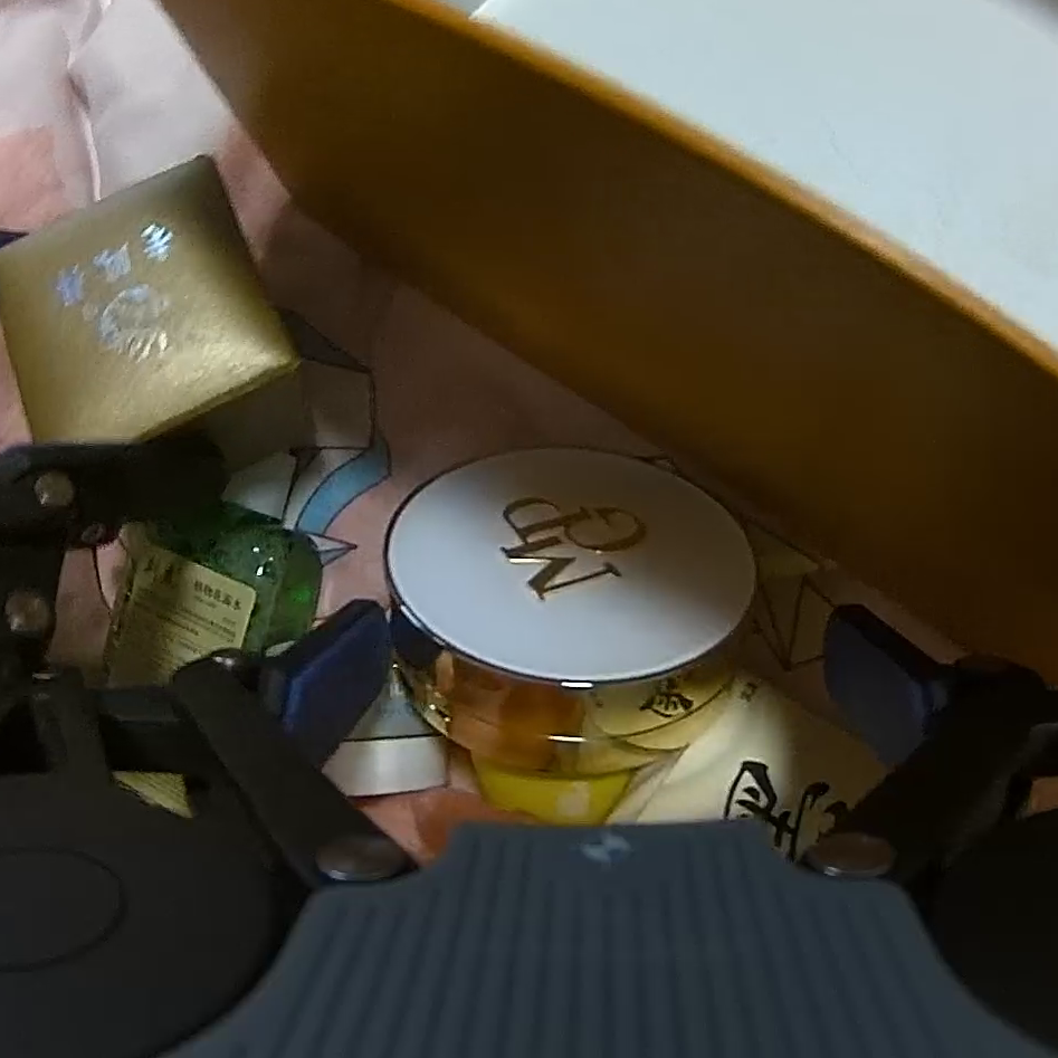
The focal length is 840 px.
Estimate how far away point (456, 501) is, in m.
0.16
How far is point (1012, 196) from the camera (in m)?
0.20
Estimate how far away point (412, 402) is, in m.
0.19
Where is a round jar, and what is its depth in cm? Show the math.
Position in the image: (569, 594)
Edge pixels: (393, 611), (747, 611)
Size in pixels = 747 - 393 = 354 px
Physical size ~ 6.2 cm
Depth = focal length * physical size / size in pixels = 840 * 6.2 / 354 = 14.7 cm
